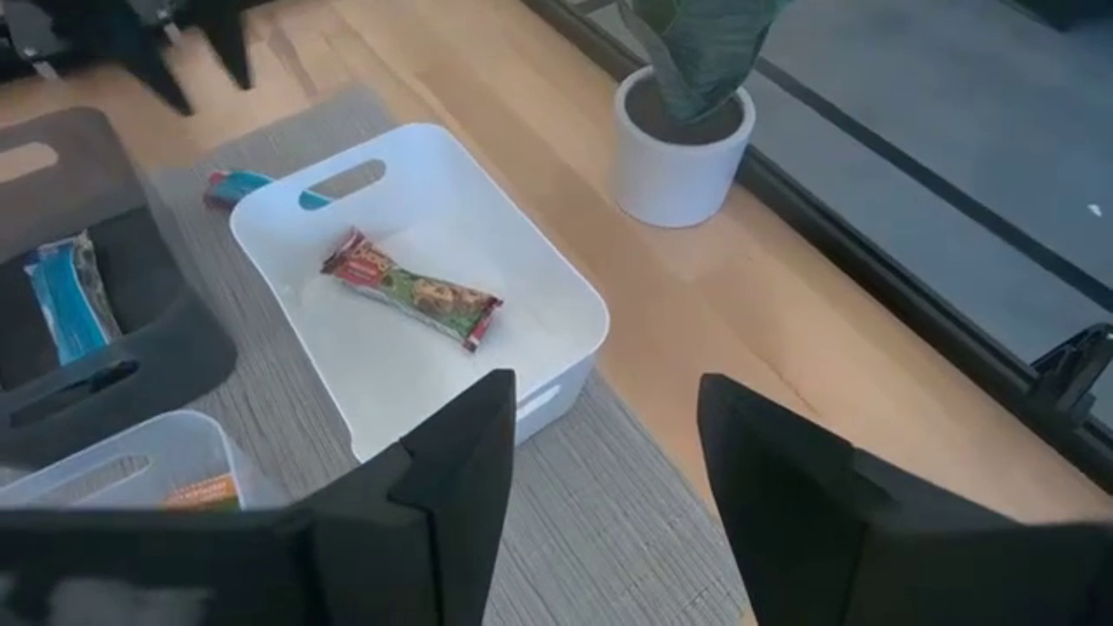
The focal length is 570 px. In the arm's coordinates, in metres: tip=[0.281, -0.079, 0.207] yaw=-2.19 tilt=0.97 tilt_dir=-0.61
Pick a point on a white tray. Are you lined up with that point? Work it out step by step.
White tray: pixel (435, 214)
Going straight down, the gripper lands at: (583, 589)
Offset right in the picture ≈ -0.099 m
Offset up in the picture ≈ 0.232 m
Picture right, in the arm's axes = (cos(yaw), sin(yaw)) = (cos(-2.19), sin(-2.19)) = (-0.580, -0.814)
Picture up, in the arm's axes = (-sin(yaw), cos(yaw)) = (0.814, -0.580)
Move = offset right · picture right + offset up · picture up = -0.099 · (-0.580, -0.814) + 0.232 · (0.814, -0.580) = (0.246, -0.054) m
Target = tip + move = (0.281, -0.079) + (0.246, -0.054) = (0.527, -0.133) m
Distance to move = √(0.246² + (-0.054)²) = 0.252 m
Lined up (within 0.02 m)? 0.252 ≥ 0.02, so no
